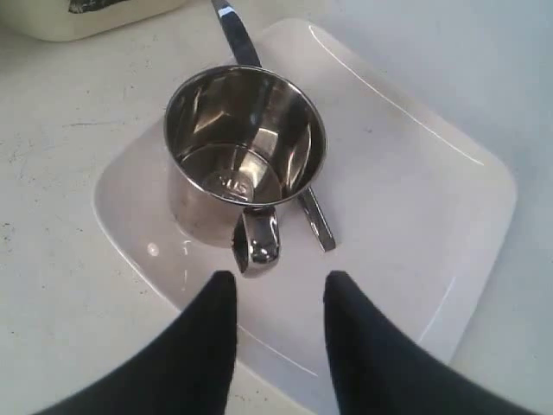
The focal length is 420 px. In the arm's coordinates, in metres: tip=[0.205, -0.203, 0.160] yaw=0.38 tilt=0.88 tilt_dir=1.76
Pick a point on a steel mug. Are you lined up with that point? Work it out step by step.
Steel mug: pixel (241, 156)
Where the gripper would land if it went straight down: (221, 360)
Offset right in the picture ≈ 0.004 m
Offset up in the picture ≈ 0.126 m
Picture right, in the arm's axes = (cos(yaw), sin(yaw)) = (cos(0.38), sin(0.38)) = (0.929, 0.371)
Picture up, in the arm's axes = (-sin(yaw), cos(yaw)) = (-0.371, 0.929)
Move = offset right × picture right + offset up × picture up = 0.004 × (0.929, 0.371) + 0.126 × (-0.371, 0.929) = (-0.043, 0.119) m
New position = tip + move = (0.205, -0.203) + (-0.043, 0.119) = (0.162, -0.084) m
Length of the move = √((-0.043)² + 0.119²) = 0.127 m
Lined up (within 0.02 m)? 0.127 ≥ 0.02, so no
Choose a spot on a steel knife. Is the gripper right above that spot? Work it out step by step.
Steel knife: pixel (238, 40)
Where the gripper would land if it went straight down: (221, 360)
Offset right in the picture ≈ -0.004 m
Offset up in the picture ≈ 0.228 m
Picture right, in the arm's axes = (cos(yaw), sin(yaw)) = (cos(0.38), sin(0.38)) = (0.929, 0.371)
Picture up, in the arm's axes = (-sin(yaw), cos(yaw)) = (-0.371, 0.929)
Move = offset right × picture right + offset up × picture up = -0.004 × (0.929, 0.371) + 0.228 × (-0.371, 0.929) = (-0.088, 0.210) m
New position = tip + move = (0.205, -0.203) + (-0.088, 0.210) = (0.117, 0.007) m
Length of the move = √((-0.088)² + 0.210²) = 0.228 m
Lined up (within 0.02 m)? 0.228 ≥ 0.02, so no
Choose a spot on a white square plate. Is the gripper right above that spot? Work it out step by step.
White square plate: pixel (405, 215)
Where the gripper would land if it went straight down: (221, 360)
Offset right in the picture ≈ 0.125 m
Offset up in the picture ≈ 0.101 m
Picture right, in the arm's axes = (cos(yaw), sin(yaw)) = (cos(0.38), sin(0.38)) = (0.929, 0.371)
Picture up, in the arm's axes = (-sin(yaw), cos(yaw)) = (-0.371, 0.929)
Move = offset right × picture right + offset up × picture up = 0.125 × (0.929, 0.371) + 0.101 × (-0.371, 0.929) = (0.079, 0.140) m
New position = tip + move = (0.205, -0.203) + (0.079, 0.140) = (0.284, -0.063) m
Length of the move = √(0.079² + 0.140²) = 0.161 m
Lined up (within 0.02 m)? 0.161 ≥ 0.02, so no
